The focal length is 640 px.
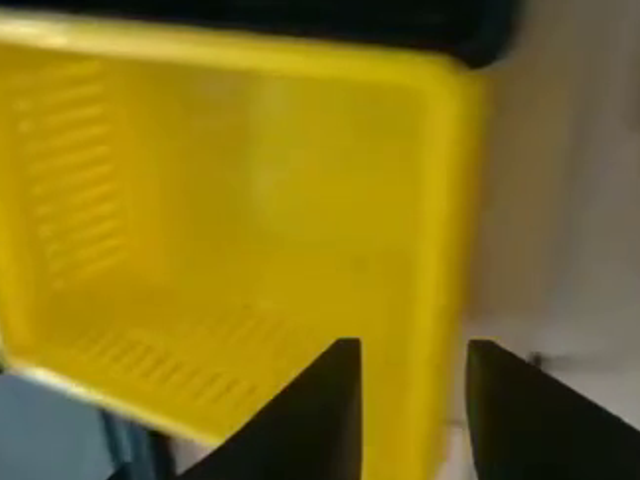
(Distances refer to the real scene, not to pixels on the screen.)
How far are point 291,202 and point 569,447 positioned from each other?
20.7cm

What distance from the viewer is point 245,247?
27.7 cm

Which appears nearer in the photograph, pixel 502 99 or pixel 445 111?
pixel 445 111

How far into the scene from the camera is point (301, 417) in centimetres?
7.5

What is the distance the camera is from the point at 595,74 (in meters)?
0.209

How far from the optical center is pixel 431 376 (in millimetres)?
156

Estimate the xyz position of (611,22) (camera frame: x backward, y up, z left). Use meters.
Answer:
(-0.201, 0.070, -0.094)

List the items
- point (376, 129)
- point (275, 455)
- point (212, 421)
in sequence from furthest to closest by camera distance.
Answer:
point (376, 129) > point (212, 421) > point (275, 455)

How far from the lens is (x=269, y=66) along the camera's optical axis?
13.8 cm

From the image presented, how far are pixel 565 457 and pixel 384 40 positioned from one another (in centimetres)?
9.4

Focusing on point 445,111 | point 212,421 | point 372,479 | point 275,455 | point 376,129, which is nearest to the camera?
point 275,455

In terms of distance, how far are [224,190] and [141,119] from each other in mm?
43

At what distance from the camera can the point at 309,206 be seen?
26.3 cm

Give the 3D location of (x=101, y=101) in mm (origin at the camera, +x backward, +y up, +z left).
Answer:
(-250, 53, 83)

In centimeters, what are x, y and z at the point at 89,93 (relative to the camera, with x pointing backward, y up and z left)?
(-24.5, 5.4, 8.6)

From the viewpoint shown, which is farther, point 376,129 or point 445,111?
point 376,129

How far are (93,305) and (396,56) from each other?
0.593 ft

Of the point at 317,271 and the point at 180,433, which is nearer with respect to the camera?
the point at 180,433

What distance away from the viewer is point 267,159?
0.862 feet

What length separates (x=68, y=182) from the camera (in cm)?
24.5

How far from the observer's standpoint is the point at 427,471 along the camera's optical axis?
0.171 m

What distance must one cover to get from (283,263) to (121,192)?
72 mm

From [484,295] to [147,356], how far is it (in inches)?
5.27
